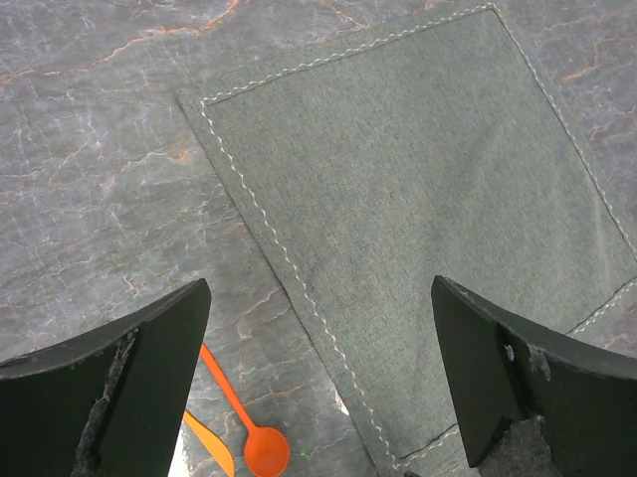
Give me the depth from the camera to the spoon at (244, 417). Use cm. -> Approx. 37.5 cm.
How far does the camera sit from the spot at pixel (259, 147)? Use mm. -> Approx. 433 mm.
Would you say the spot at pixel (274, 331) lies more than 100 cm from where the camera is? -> No.
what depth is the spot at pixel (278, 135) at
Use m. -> Approx. 0.441 m.
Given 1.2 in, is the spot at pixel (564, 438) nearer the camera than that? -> No.
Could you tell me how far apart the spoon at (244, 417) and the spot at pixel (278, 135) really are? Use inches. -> Approx. 11.8 in.
